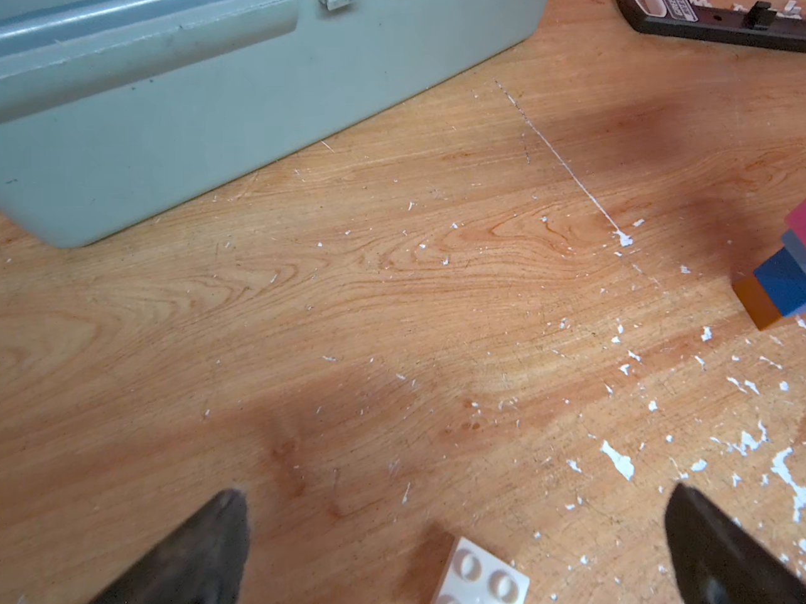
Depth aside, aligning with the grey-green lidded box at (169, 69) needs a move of 12.9 centimeters left and 7.7 centimeters up.
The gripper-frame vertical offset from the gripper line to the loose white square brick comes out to 9.5 centimeters down.
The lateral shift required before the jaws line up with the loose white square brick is 1.0 centimeters right.
